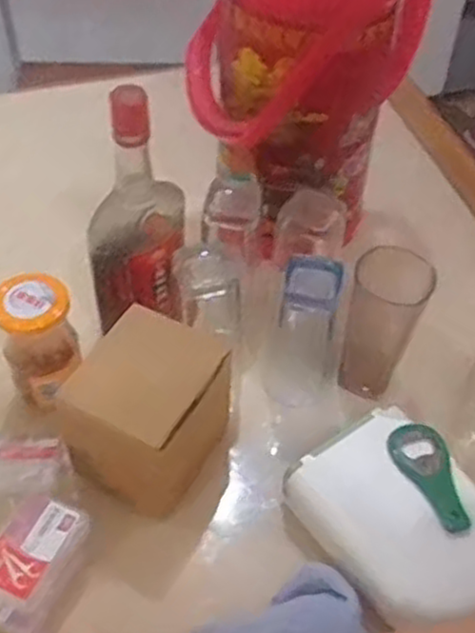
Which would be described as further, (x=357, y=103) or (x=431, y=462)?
(x=357, y=103)

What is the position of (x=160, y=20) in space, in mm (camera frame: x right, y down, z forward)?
(-153, -590, 1517)

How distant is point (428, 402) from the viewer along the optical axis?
2.281ft

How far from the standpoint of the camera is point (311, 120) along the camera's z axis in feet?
2.26

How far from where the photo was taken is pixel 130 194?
610 millimetres

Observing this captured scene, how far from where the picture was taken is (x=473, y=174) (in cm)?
87.5

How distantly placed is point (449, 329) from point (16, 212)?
0.56 metres

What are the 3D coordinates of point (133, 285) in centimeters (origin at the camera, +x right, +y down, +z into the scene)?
(-9.1, -2.8, 67.4)

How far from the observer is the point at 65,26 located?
5.155 feet

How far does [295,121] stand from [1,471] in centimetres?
39.0

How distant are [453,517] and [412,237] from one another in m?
0.38

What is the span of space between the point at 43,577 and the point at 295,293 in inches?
10.87

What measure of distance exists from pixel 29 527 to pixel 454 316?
1.618 ft

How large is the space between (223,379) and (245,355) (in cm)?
11.8

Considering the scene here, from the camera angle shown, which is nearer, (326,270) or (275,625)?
(275,625)

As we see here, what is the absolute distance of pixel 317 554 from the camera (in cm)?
62.4

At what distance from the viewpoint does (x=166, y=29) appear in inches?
60.29

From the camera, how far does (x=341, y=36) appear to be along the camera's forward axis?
2.048 ft

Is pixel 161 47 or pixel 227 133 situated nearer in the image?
pixel 227 133

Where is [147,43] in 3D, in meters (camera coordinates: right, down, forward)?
(-0.186, -0.563, 1.572)

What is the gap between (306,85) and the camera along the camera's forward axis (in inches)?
25.96

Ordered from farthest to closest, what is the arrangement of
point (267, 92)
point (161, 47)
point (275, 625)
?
1. point (161, 47)
2. point (267, 92)
3. point (275, 625)

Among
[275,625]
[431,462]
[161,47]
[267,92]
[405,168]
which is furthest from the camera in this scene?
[161,47]
